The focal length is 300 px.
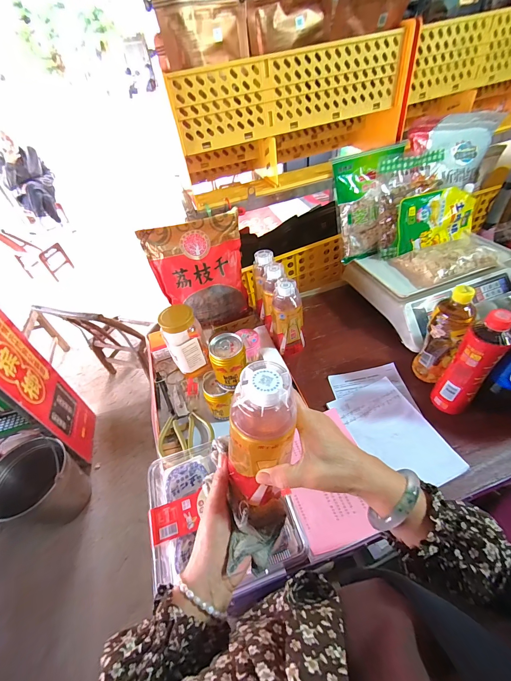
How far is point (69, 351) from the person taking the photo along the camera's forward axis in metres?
1.915

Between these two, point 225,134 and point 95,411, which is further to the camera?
point 95,411

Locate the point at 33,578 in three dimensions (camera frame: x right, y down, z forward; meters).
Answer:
(-0.762, 0.816, 1.021)

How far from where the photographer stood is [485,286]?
62.1 centimetres

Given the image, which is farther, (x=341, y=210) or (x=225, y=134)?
(x=341, y=210)

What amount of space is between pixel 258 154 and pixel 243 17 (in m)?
0.207

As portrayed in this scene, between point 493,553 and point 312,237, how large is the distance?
2.620 ft

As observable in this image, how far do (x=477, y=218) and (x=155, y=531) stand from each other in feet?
3.392

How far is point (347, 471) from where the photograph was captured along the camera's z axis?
277mm

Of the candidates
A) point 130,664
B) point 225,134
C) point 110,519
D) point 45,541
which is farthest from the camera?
point 110,519

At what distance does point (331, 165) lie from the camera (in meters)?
0.635

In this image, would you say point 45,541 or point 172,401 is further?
point 45,541

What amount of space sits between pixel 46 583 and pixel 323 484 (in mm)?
1294

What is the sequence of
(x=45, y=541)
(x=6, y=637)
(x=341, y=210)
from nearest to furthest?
1. (x=341, y=210)
2. (x=6, y=637)
3. (x=45, y=541)

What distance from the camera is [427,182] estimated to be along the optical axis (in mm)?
630

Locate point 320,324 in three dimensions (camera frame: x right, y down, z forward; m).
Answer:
(0.158, -0.039, 0.723)

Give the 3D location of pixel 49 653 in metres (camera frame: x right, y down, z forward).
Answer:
(-0.645, 0.980, 0.933)

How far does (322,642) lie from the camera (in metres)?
0.190

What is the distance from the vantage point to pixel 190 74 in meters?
0.490

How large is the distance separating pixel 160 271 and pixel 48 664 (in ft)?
4.121

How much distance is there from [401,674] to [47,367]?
1474 mm

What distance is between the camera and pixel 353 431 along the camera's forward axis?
53.2 cm

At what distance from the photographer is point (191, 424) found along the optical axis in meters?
0.571
